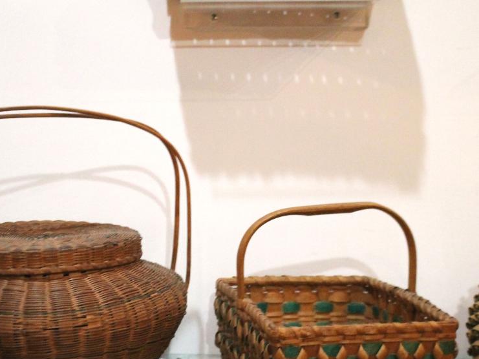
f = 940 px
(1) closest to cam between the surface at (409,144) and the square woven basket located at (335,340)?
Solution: It's the square woven basket located at (335,340).
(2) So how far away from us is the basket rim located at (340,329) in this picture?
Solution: I'd estimate 96.6 cm.
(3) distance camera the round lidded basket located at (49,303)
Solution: Its depth is about 95.9 cm.
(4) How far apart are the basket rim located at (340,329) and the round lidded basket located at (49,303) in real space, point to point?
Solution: Just about 29.9 cm.
